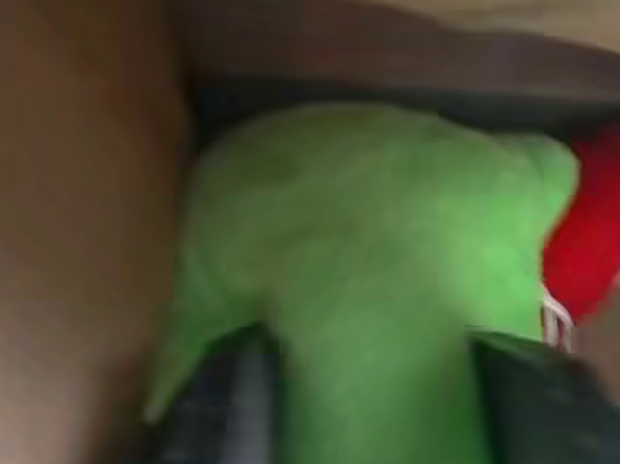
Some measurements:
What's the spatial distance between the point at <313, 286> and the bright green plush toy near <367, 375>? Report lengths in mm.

Roughly 17 mm.

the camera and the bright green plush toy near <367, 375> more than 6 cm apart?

yes

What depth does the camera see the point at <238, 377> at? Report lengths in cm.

Approximately 8.0 cm.

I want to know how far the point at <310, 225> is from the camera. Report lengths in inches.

The depth is 4.4 in.

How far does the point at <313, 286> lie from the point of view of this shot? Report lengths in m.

It's about 0.103 m away.

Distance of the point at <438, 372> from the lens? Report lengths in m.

0.095 m or so.

